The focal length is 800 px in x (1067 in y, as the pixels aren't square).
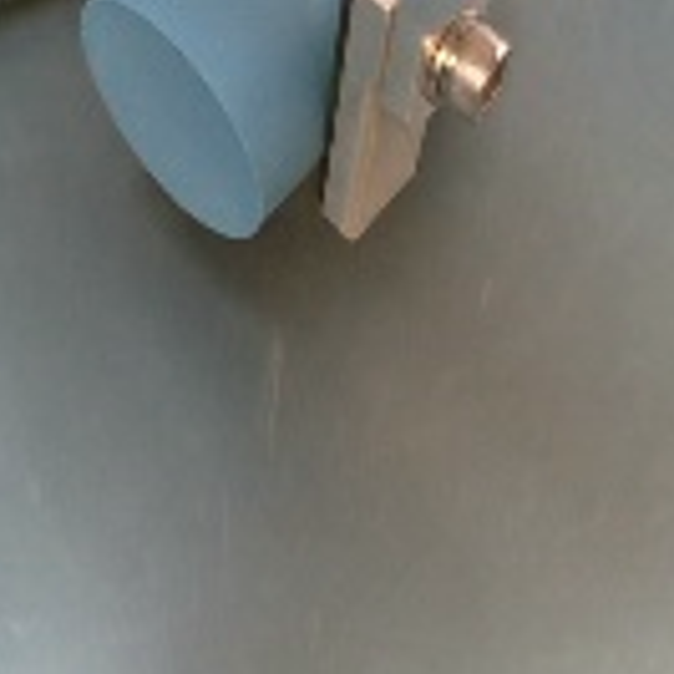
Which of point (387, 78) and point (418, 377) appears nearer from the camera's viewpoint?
point (387, 78)

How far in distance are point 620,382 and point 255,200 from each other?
78 millimetres

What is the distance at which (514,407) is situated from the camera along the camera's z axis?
6.14 inches

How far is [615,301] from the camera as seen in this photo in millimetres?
169

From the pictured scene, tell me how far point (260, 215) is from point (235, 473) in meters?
0.04

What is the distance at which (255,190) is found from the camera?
0.415 feet

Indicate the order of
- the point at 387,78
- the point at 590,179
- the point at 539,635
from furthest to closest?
1. the point at 590,179
2. the point at 539,635
3. the point at 387,78

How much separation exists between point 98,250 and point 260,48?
0.05 m

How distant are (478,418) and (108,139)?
8.8cm

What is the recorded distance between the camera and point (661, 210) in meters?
0.18

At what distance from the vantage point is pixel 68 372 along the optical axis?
0.472 feet

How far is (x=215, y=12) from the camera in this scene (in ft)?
0.40

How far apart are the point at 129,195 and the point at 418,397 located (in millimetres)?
66

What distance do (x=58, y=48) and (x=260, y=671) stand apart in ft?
0.38

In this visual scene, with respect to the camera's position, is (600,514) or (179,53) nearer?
(179,53)

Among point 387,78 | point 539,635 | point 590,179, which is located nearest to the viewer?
point 387,78

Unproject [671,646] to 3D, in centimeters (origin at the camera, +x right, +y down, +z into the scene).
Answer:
(5.4, 3.7, 14.2)

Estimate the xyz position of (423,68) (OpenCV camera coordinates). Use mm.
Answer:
(12, -29, 116)

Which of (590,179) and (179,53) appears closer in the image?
(179,53)

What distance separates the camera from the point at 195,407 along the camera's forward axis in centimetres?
14.5

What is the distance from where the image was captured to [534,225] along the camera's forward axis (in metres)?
0.17

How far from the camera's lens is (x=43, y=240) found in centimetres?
15.4

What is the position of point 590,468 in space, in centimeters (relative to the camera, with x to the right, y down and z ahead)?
(4.5, 1.7, 15.3)
